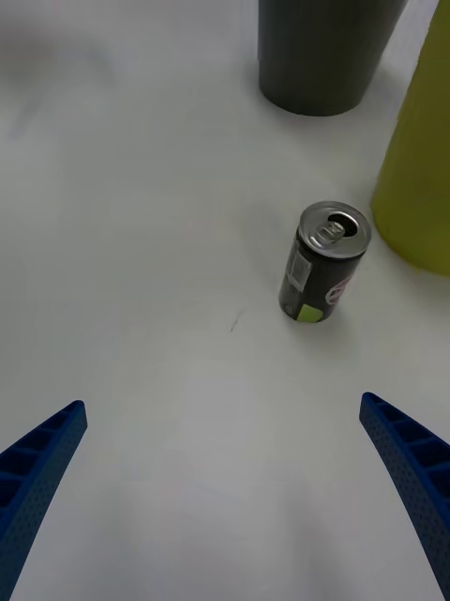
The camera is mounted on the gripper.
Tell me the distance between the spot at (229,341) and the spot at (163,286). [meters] approximately 0.081 meters
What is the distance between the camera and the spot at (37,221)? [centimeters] approximately 37.2 centimeters
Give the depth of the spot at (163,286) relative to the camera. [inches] approximately 13.5 inches
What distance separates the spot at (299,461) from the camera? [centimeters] approximately 27.2 centimeters
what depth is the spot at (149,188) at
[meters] approximately 0.411 meters
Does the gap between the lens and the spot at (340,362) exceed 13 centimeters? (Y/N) Y
